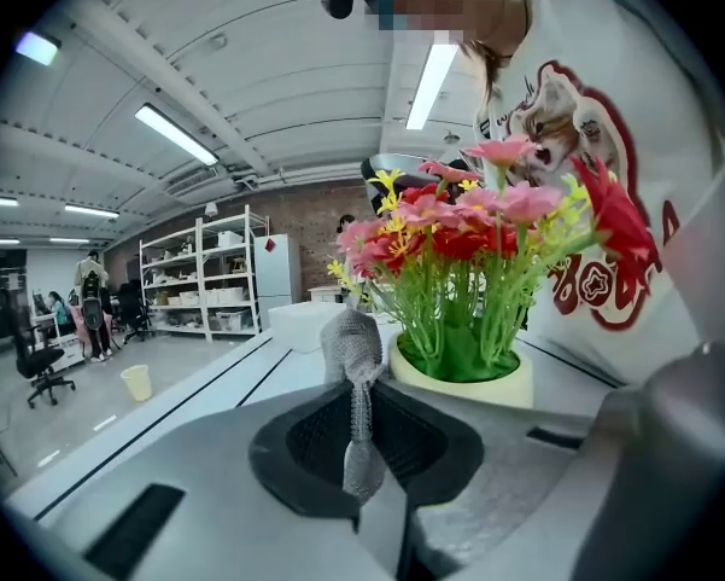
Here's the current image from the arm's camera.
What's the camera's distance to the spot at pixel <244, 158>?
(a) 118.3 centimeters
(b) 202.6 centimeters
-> (b) 202.6 centimeters
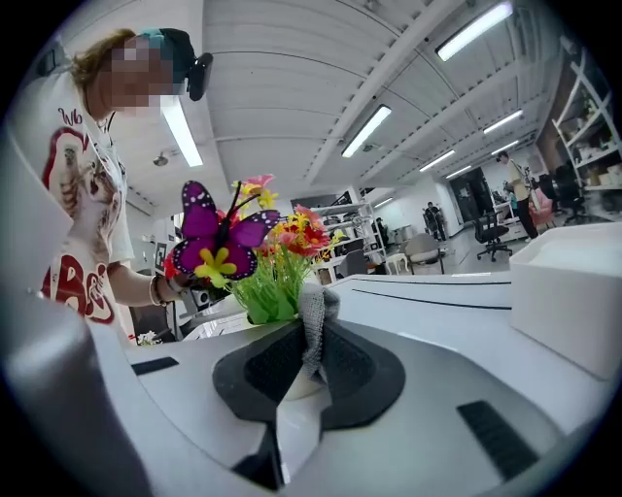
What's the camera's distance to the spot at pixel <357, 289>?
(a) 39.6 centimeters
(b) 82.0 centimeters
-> (a) 39.6 centimeters
